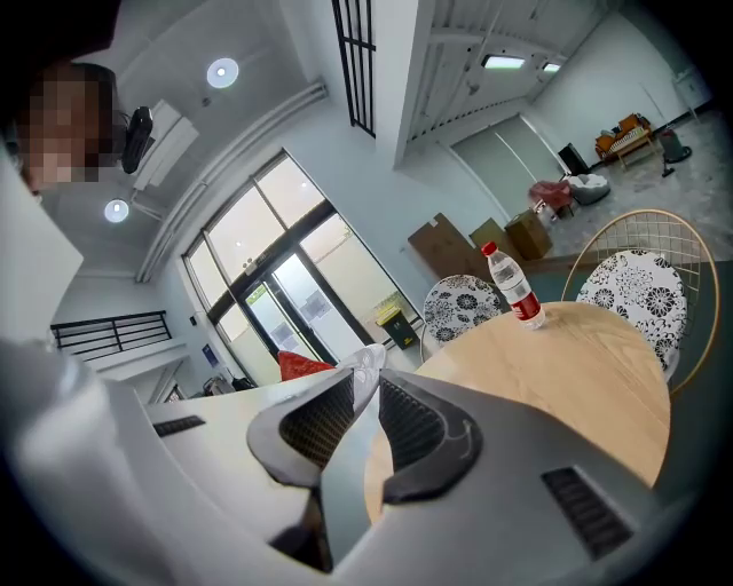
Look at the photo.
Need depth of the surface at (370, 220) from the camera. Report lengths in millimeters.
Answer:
The surface at (370, 220) lies at roughly 2497mm from the camera.
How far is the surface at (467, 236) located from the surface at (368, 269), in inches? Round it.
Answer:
The real-world distance between the surface at (467, 236) and the surface at (368, 269) is approximately 66in.
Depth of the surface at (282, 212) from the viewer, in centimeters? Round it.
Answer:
The surface at (282, 212) appears at a camera distance of 288cm.
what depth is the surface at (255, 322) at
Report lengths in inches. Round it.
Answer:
Along the camera's viewing axis, the surface at (255, 322) is 117in out.
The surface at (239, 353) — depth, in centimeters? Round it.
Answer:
The camera is separated from the surface at (239, 353) by 302cm.
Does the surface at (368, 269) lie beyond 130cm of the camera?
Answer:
Yes
